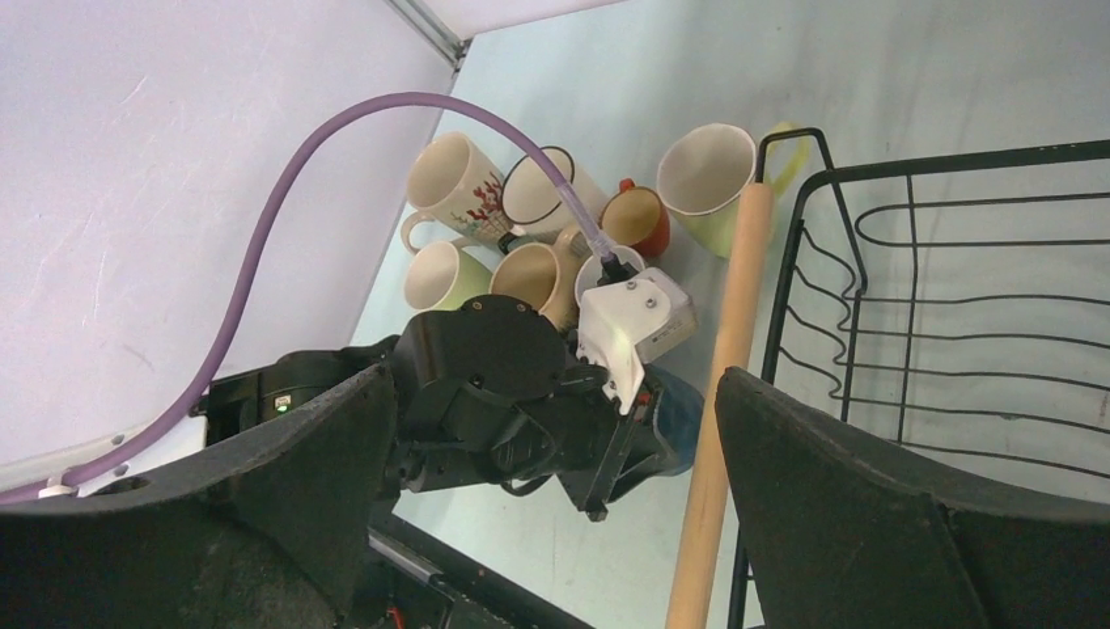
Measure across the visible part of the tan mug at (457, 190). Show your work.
True span ~ 10.1 cm
Opposite edges: (407, 194), (501, 188)
Span in the image = sqrt((501 - 407)**2 + (194 - 188)**2) = 94 px
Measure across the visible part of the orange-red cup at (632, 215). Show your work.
True span ~ 6.9 cm
Opposite edges: (607, 203), (670, 233)
Span in the image = sqrt((670 - 607)**2 + (233 - 203)**2) = 70 px
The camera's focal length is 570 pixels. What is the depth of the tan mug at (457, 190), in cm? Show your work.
Depth = focal length * true span / span in the image = 570 * 10.1 / 94 = 61.2 cm
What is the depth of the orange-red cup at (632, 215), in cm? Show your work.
Depth = focal length * true span / span in the image = 570 * 6.9 / 70 = 56.2 cm
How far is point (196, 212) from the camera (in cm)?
69.6
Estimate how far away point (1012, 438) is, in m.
0.370
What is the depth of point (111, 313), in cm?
64.1
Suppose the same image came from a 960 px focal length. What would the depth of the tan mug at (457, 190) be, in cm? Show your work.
Depth = focal length * true span / span in the image = 960 * 10.1 / 94 = 103.1 cm
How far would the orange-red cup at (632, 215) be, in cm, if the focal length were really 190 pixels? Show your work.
Depth = focal length * true span / span in the image = 190 * 6.9 / 70 = 18.7 cm
